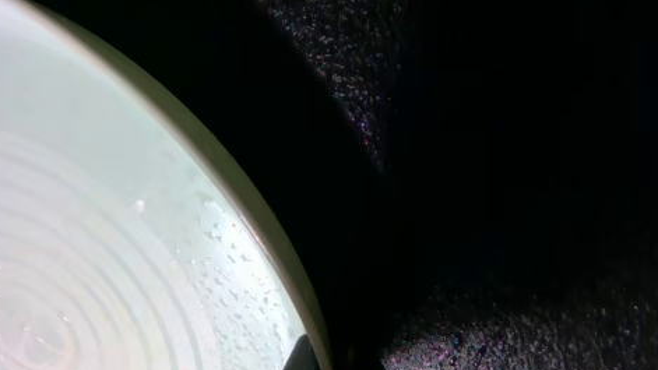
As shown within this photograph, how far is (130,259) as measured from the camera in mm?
103

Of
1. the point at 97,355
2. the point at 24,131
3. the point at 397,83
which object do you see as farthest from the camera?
the point at 97,355

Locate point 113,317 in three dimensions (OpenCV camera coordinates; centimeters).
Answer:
(-5.4, 3.3, 11.2)

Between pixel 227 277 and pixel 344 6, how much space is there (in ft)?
0.20

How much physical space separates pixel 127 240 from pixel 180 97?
0.04 m

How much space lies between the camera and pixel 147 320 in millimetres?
109

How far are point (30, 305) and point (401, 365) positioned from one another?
99 mm

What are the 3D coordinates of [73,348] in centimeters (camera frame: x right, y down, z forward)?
(-7.0, 4.5, 12.0)

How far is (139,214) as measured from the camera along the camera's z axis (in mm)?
98

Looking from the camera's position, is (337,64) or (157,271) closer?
(337,64)

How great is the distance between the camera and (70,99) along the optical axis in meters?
0.09

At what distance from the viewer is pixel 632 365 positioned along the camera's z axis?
0.273 feet

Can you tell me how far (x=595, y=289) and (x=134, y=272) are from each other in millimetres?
96

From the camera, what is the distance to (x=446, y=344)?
91 mm

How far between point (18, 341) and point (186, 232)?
72 mm

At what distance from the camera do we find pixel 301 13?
0.08 metres

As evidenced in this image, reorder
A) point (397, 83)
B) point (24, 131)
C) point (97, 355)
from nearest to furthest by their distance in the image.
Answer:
point (397, 83)
point (24, 131)
point (97, 355)

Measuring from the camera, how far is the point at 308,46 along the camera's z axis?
0.08m

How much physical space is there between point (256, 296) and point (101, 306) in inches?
1.74

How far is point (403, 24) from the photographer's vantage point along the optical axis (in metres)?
0.07

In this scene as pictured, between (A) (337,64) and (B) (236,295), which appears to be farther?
(B) (236,295)

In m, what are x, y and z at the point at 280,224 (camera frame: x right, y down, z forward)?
(-0.010, 0.008, 0.091)
